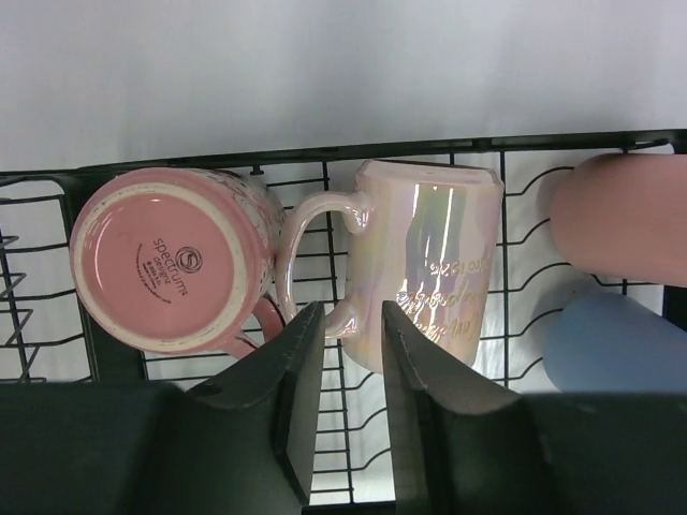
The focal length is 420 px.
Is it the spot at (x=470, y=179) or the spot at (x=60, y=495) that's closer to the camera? spot at (x=60, y=495)
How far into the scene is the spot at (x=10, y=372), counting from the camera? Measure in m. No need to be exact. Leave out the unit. 0.34
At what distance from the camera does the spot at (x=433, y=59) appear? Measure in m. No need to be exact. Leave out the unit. 0.30
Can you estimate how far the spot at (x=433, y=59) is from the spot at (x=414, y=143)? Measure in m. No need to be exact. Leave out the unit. 0.07
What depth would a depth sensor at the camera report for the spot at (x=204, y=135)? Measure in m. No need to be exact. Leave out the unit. 0.31
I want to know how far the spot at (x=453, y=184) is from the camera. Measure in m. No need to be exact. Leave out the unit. 0.21
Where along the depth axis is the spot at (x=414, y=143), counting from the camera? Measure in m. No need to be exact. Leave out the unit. 0.28
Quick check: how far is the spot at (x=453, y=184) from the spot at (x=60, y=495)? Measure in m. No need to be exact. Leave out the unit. 0.21
